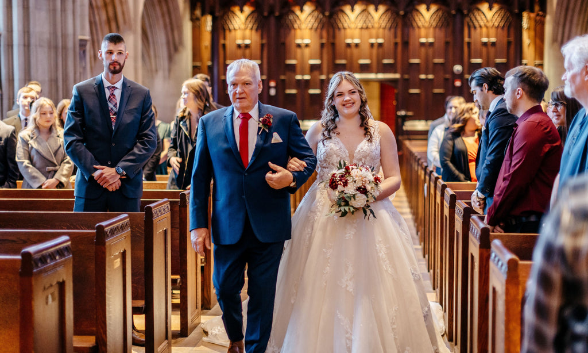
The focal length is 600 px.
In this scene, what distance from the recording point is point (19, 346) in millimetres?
2379

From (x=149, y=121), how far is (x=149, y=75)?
1362 centimetres

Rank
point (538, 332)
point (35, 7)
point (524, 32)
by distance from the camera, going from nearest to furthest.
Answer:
point (538, 332), point (35, 7), point (524, 32)

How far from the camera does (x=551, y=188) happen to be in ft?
10.7

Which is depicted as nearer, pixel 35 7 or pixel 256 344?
pixel 256 344

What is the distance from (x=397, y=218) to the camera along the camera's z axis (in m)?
3.88

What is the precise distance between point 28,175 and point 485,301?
467cm

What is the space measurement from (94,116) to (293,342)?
1.92 meters

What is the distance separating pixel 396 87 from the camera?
57.6 ft

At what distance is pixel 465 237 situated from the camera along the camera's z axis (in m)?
3.62

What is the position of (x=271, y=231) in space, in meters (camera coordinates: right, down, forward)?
(-0.12, 0.30, 3.23)

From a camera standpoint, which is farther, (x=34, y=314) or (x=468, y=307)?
(x=468, y=307)

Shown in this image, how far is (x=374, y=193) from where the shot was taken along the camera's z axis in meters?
3.54

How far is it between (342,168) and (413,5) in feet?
48.3

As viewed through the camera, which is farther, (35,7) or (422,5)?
(422,5)

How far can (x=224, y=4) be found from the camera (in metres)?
17.4

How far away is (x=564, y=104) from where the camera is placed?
4.70m

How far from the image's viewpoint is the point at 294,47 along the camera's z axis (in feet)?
57.6

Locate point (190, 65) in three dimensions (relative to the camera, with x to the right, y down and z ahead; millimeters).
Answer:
(-3045, -3264, 17484)

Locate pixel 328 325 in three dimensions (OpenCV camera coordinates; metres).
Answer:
(0.20, 0.86, 3.45)

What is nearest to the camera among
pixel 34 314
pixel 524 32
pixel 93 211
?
pixel 34 314

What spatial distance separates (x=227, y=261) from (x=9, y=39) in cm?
753

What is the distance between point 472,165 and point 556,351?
18.5ft
